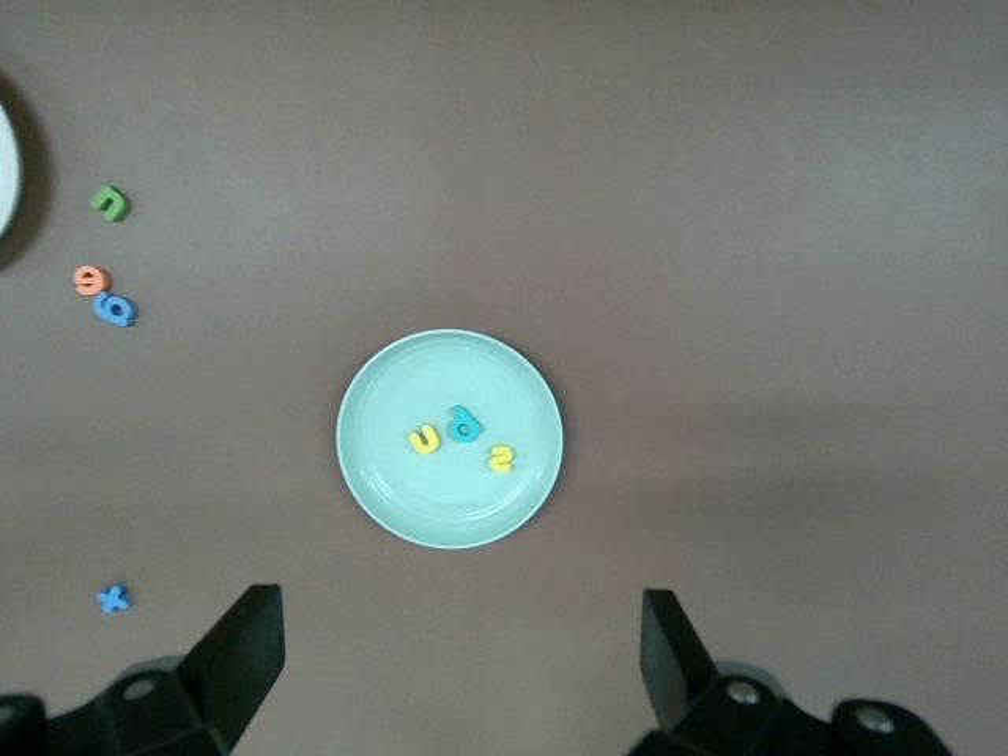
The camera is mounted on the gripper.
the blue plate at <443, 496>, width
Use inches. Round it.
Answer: Probably around 8 inches.
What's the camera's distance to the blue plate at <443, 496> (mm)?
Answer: The depth is 564 millimeters.
